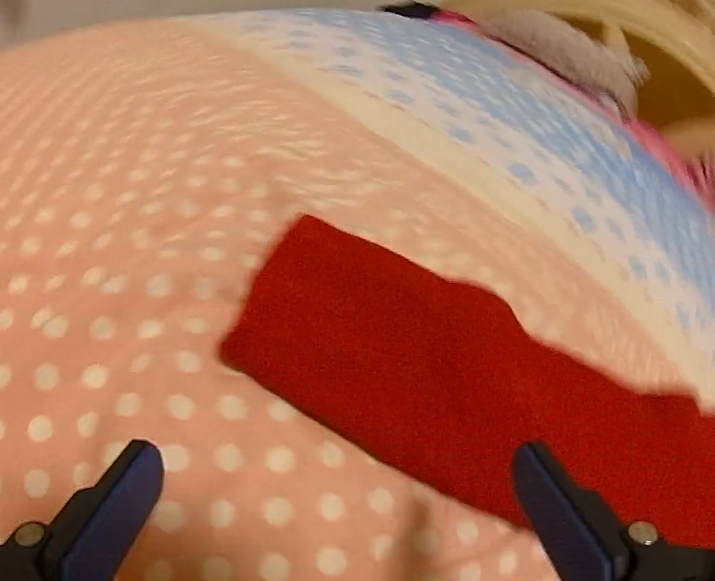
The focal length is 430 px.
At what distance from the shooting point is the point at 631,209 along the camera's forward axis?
0.463m

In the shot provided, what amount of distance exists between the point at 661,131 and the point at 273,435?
1.800 meters

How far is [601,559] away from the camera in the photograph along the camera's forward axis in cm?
5.9

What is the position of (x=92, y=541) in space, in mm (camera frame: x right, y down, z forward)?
(-53, 50, 62)

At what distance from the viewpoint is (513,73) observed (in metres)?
0.826

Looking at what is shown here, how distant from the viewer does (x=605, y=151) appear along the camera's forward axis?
25.77 inches

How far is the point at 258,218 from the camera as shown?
8.09 inches

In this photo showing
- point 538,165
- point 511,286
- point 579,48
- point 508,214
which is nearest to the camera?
point 511,286

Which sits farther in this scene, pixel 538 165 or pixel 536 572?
pixel 538 165

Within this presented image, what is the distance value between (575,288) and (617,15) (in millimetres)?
1614

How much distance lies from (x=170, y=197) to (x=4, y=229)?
0.089m

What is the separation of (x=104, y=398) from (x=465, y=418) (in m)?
0.138

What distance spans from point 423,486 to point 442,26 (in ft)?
3.904

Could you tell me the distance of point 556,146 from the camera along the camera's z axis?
504 millimetres

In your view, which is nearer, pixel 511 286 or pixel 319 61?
pixel 511 286

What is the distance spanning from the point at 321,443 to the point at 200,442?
0.138 ft

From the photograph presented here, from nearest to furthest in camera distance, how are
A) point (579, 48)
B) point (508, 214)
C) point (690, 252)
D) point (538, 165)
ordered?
point (508, 214), point (538, 165), point (690, 252), point (579, 48)

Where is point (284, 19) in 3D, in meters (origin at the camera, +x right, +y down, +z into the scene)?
(-0.098, -0.395, 0.517)

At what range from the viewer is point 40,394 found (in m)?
0.114

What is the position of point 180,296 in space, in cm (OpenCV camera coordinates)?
(-7.1, 0.2, 16.1)

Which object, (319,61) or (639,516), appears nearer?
(639,516)

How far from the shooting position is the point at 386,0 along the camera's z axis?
164.6 cm

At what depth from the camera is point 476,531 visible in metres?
0.135
